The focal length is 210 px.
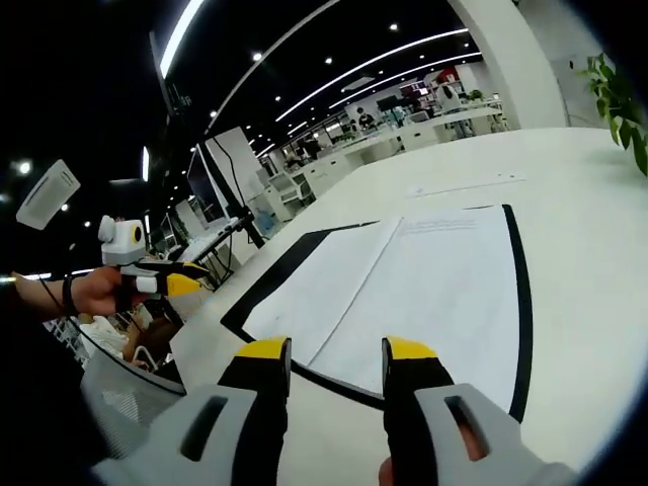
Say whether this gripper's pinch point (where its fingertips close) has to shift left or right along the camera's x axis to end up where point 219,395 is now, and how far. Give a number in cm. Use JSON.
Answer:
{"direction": "left", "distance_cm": 4.3}

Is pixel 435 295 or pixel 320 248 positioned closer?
pixel 435 295

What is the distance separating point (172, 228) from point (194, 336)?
1174 mm

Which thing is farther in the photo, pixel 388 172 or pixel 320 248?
pixel 388 172

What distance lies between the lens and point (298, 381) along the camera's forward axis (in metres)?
0.196

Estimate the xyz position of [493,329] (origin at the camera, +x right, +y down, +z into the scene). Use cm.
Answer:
(13.2, 6.6, 12.9)

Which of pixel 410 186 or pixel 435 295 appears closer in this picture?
pixel 435 295

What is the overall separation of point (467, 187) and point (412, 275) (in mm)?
279

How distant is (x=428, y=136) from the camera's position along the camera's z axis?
1.841 m

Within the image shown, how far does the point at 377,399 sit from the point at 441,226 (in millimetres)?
251

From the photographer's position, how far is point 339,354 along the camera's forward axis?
193mm

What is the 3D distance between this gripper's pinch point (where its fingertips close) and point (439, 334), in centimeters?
9.6

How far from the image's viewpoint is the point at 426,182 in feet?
1.611

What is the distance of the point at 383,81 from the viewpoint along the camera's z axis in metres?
4.632

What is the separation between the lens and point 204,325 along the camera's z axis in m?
0.403

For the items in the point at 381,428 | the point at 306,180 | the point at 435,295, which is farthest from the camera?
the point at 306,180

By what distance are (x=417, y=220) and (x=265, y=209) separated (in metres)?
4.185

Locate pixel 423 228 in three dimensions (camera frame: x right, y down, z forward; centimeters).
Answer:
(14.3, -3.1, 31.2)

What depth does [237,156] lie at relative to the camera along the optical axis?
4.161 metres

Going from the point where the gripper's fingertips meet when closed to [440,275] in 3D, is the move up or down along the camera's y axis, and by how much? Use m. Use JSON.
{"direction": "up", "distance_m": 0.031}

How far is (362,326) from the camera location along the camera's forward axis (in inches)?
8.34

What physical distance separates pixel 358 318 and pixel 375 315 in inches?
0.74

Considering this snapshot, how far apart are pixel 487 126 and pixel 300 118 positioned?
4.672 meters

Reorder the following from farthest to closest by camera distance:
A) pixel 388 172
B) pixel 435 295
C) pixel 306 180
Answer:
pixel 306 180
pixel 388 172
pixel 435 295

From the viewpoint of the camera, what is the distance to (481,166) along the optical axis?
0.423 m

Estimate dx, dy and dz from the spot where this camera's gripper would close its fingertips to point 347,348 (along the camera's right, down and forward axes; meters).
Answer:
(0.012, 0.038, 0.070)

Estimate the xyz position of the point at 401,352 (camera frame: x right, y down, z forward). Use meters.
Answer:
(0.031, 0.047, 0.085)
